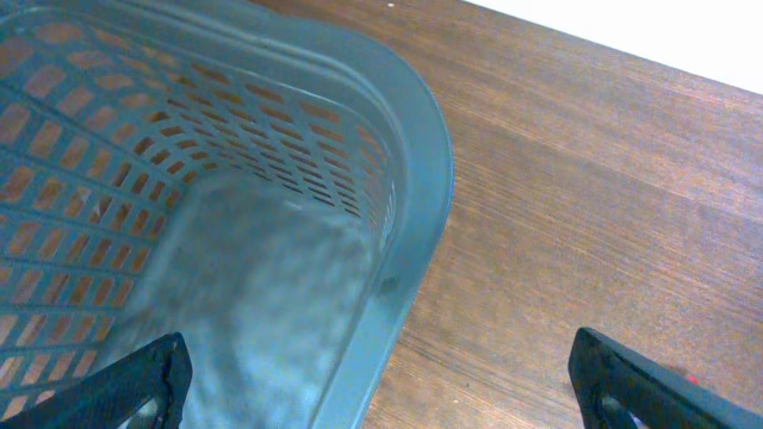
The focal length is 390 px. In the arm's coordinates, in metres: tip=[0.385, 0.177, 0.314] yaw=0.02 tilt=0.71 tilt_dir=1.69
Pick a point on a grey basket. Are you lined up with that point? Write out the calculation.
Grey basket: at (138, 242)
Going straight down, the gripper lands at: (389, 342)
Offset right in the picture: about -0.271 m
Offset up in the picture: about 0.077 m
Picture right, in the arm's axes = (cos(yaw), sin(yaw)) = (cos(0.02), sin(0.02)) = (1.000, 0.020)
Picture up, in the arm's axes = (-sin(yaw), cos(yaw)) = (-0.020, 1.000)
Move = offset right * picture right + offset up * picture up = -0.271 * (1.000, 0.020) + 0.077 * (-0.020, 1.000) = (-0.273, 0.072) m
New position = tip + move = (0.385, 0.177) + (-0.273, 0.072) = (0.112, 0.249) m
Distance to move = sqrt((-0.273)^2 + 0.072^2) = 0.282 m
Lined up (within 0.02 m)? 0.282 >= 0.02, so no
